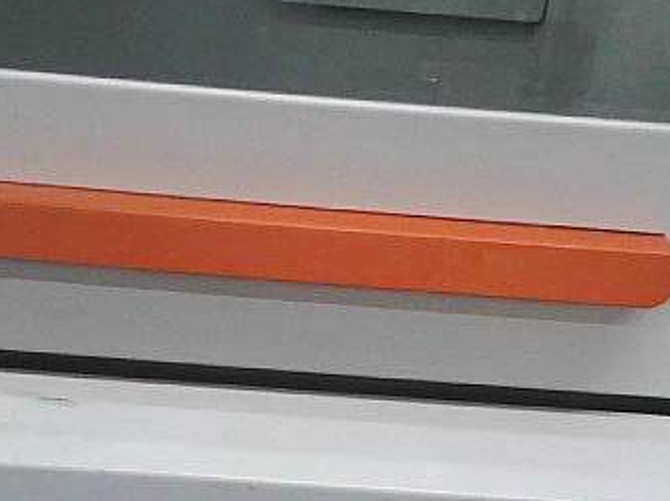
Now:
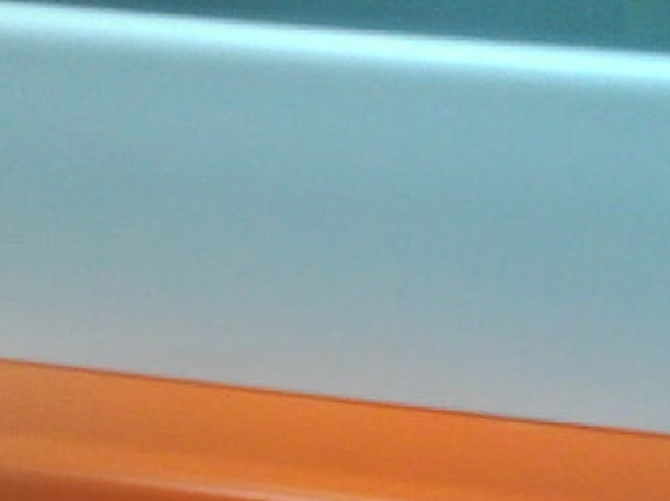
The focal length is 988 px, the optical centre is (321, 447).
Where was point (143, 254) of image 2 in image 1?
[137, 111]
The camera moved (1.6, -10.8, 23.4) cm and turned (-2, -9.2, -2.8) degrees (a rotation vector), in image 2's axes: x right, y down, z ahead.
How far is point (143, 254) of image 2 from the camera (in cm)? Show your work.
Same point in image 1: (137, 111)
Lens distortion: small
With the camera's turn undone = (137, 111) rotated by (2, 9.2, 2.8) degrees = (314, 73)
Disparity in y = 73 - 254 = -181 px
Pixels from centre = 73 - 447 = -374 px
Depth = (focal length * move down - pixels from centre * move ahead) / disparity = (988 * (-10.8) - (-374) * 23.4) / (-181) = (-10670.4 - (-8751.6)) / (-181) = -1918.8 / (-181) = 10.6 cm
